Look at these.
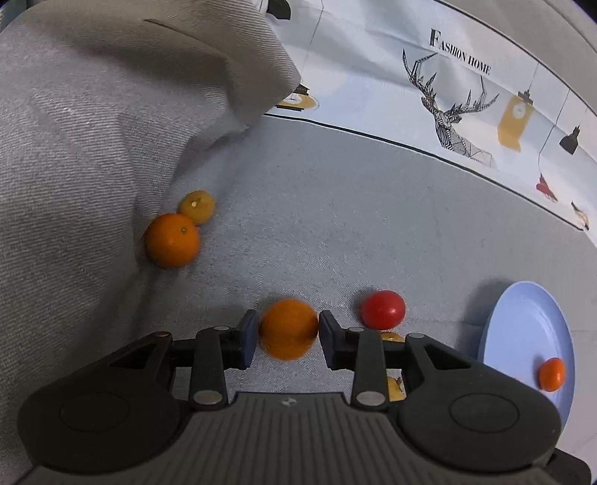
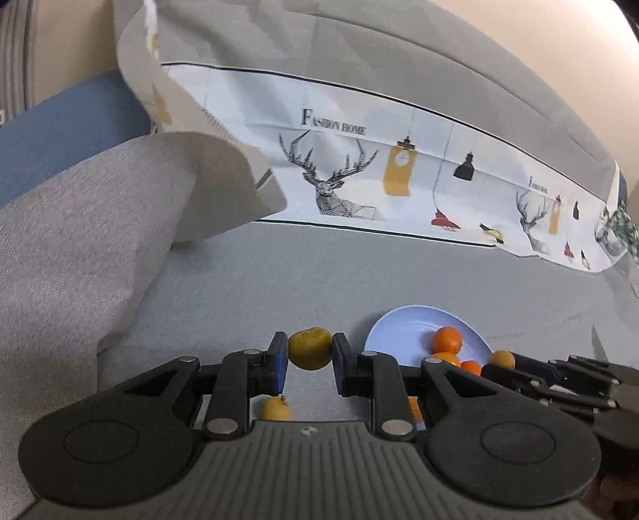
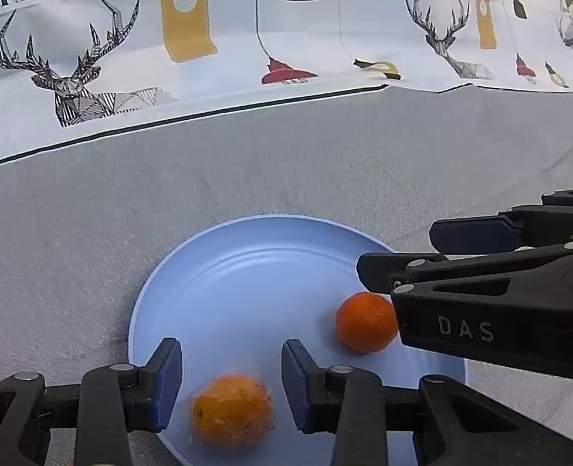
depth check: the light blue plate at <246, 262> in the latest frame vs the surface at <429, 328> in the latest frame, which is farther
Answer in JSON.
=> {"estimate": "light blue plate at <246, 262> in the latest frame"}
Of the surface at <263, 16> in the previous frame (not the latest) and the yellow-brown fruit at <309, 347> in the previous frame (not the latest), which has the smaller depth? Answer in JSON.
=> {"estimate": "yellow-brown fruit at <309, 347> in the previous frame (not the latest)"}
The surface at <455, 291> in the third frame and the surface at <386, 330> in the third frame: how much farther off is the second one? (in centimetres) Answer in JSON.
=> {"estimate_cm": 12.2}
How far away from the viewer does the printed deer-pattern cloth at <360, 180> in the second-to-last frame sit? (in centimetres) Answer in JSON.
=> {"estimate_cm": 54.9}
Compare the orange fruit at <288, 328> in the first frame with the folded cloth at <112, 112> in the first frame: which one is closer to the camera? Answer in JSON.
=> {"estimate": "folded cloth"}
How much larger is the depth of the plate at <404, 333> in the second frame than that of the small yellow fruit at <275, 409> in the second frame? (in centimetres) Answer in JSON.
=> {"estimate_cm": 11.6}
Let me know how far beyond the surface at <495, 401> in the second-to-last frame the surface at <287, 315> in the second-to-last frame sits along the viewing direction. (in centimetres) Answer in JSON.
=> {"estimate_cm": 25.5}
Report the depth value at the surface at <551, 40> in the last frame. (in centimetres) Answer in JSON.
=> {"estimate_cm": 87.3}
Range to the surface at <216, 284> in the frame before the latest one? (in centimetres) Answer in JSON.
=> {"estimate_cm": 31.8}
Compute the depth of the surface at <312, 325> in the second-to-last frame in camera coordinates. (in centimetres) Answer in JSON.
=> {"estimate_cm": 31.7}
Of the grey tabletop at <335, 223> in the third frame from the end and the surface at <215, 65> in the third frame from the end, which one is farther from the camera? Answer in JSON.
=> {"estimate": "grey tabletop at <335, 223> in the third frame from the end"}
